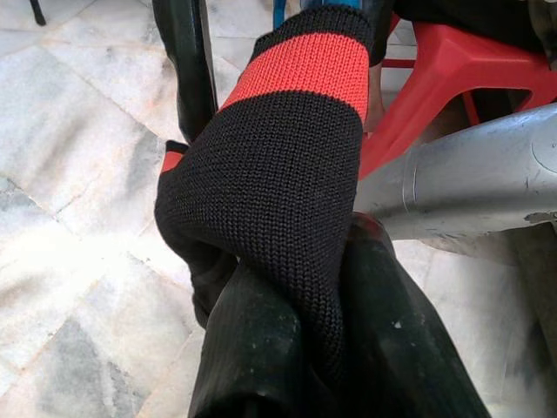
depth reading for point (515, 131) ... 25 centimetres.
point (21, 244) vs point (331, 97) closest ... Point (331, 97).
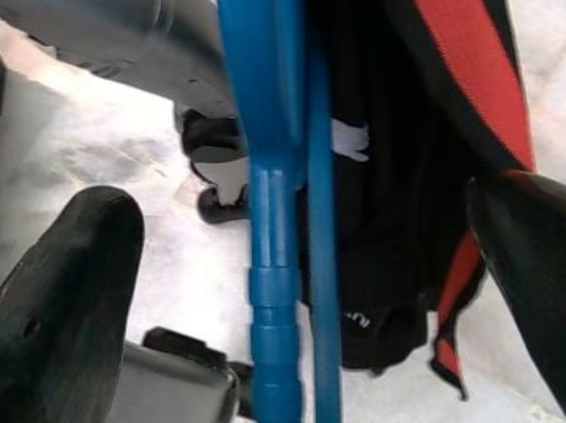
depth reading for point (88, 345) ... 7 centimetres.
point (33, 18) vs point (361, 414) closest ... Point (33, 18).
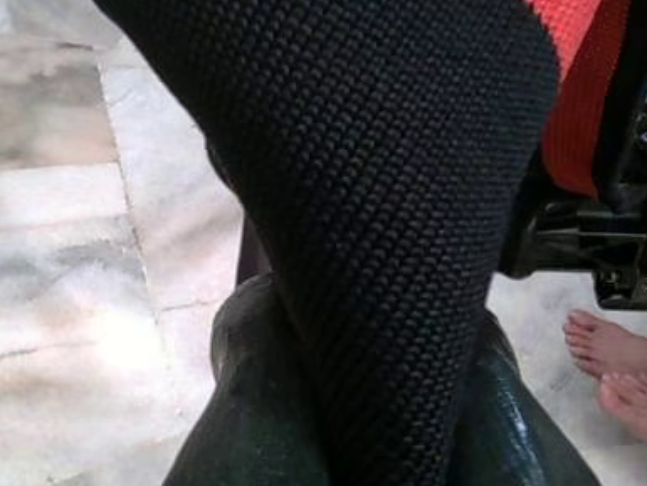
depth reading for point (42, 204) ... 105 centimetres.
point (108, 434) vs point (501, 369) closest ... Point (501, 369).
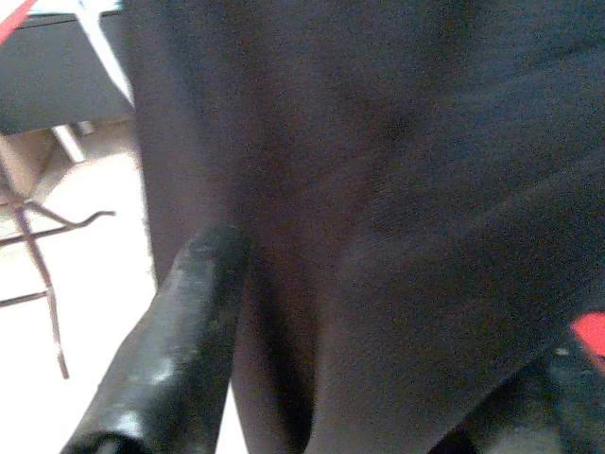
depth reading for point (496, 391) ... 6 centimetres.
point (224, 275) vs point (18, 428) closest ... Point (224, 275).
